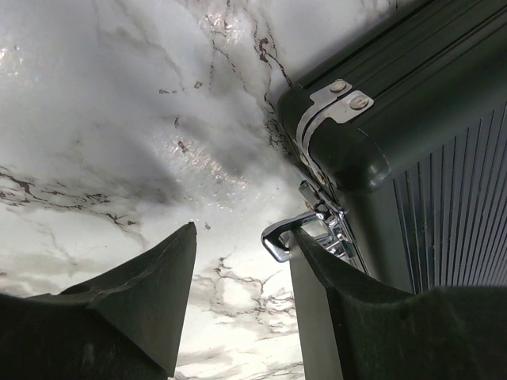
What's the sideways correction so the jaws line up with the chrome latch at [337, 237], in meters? Right by 0.047 m
